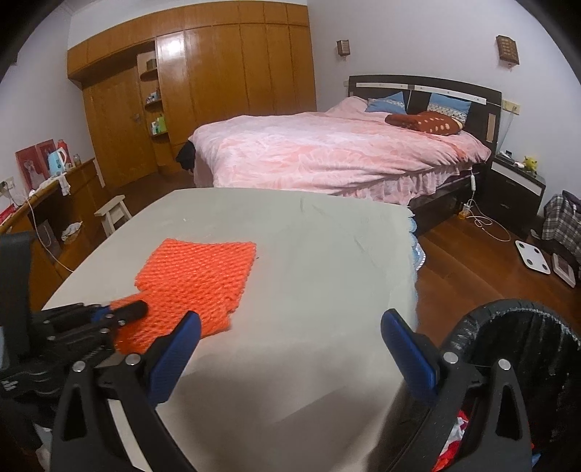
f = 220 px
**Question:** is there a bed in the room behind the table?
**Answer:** yes, there is

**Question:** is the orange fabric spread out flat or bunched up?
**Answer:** it's bunched up and wrinkled.

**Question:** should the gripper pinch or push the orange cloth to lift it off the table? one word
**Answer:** pinch

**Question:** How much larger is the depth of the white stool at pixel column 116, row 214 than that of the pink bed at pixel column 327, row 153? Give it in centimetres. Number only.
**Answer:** 75.0

